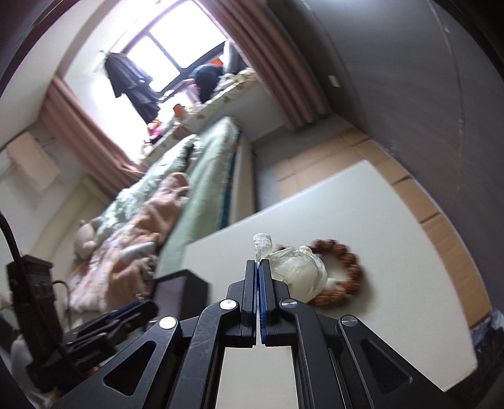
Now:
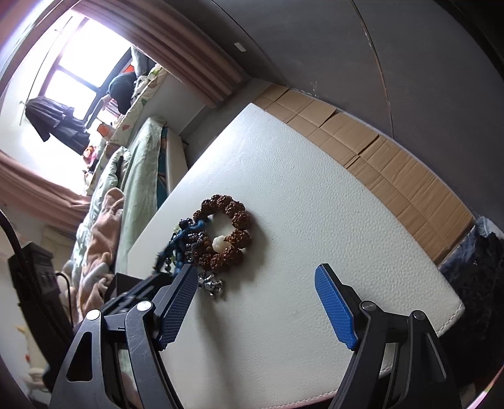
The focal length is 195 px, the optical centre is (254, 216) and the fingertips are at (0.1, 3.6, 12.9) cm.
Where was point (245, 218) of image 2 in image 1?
[360, 271]
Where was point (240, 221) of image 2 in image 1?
[357, 273]
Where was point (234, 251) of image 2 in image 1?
[343, 295]
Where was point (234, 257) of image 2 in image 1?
[341, 300]
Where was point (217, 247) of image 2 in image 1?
[328, 288]
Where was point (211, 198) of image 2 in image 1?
[327, 241]
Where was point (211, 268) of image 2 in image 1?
[316, 304]
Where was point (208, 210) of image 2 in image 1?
[318, 249]
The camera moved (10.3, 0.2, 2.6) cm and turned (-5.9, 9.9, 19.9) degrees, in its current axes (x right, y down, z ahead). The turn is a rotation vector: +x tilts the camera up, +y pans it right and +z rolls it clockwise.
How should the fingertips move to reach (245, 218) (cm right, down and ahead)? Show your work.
Match in image 1: (360, 271)
Lens distortion: too large to triangulate
Depth ≈ 18.3 cm
Right of the camera = (x − centre x) × depth / focal length = (245 − 254) × 18.3 / 195 = -0.8 cm
Down from the camera = (y − centre y) × depth / focal length = (218 − 216) × 18.3 / 195 = 0.2 cm
Offset = (right, down, depth) − fingertips = (-0.8, 0.2, 18.3) − (0.1, 3.6, 12.9) = (-0.9, -3.4, 5.4) cm
Would the fingertips close on that exact spot? no
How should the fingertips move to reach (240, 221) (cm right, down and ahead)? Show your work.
Match in image 1: (357, 273)
Lens distortion: too large to triangulate
Depth ≈ 18.2 cm
Right of the camera = (x − centre x) × depth / focal length = (240 − 254) × 18.2 / 195 = -1.3 cm
Down from the camera = (y − centre y) × depth / focal length = (221 − 216) × 18.2 / 195 = 0.5 cm
Offset = (right, down, depth) − fingertips = (-1.3, 0.5, 18.2) − (0.1, 3.6, 12.9) = (-1.4, -3.1, 5.3) cm
Would the fingertips close on that exact spot? no
